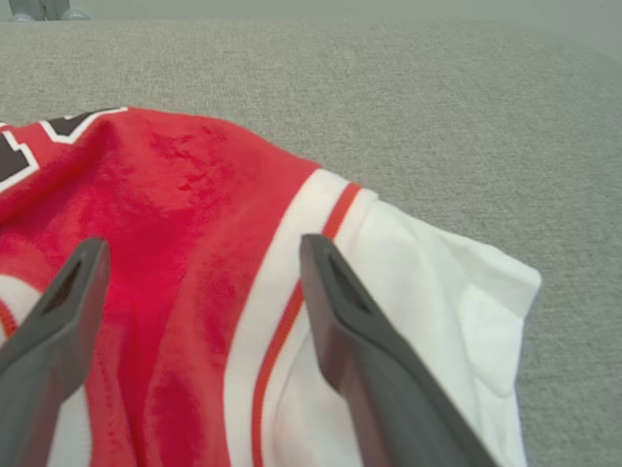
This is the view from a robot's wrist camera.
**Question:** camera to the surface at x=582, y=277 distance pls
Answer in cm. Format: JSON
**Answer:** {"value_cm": 20.2}

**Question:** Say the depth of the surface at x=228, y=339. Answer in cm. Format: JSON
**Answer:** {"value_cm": 11.7}

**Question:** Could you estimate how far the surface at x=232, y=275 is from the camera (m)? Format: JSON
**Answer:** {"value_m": 0.120}

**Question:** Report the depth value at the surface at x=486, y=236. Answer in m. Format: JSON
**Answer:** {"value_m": 0.205}

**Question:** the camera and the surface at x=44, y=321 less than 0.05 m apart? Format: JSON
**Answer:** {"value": false}

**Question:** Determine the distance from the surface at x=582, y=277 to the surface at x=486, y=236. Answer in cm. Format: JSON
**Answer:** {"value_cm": 3.4}

